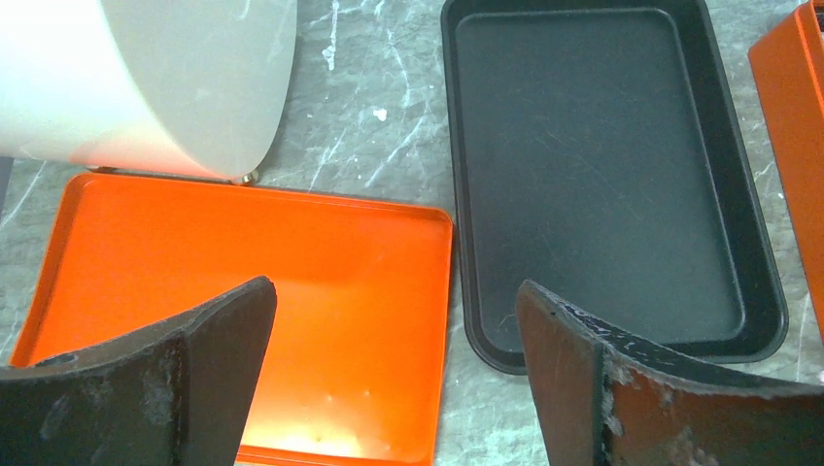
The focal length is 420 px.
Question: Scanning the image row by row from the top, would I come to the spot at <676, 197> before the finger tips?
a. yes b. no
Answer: a

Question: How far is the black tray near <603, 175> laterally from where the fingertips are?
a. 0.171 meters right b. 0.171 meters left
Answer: a

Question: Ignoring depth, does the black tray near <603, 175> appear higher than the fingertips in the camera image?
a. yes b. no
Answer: a

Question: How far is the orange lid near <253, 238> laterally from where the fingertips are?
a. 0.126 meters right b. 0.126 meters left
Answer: b

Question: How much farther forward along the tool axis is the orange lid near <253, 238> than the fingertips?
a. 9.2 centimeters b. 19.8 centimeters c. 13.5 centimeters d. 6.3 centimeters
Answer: c

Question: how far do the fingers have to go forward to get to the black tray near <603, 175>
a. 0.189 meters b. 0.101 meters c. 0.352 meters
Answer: a

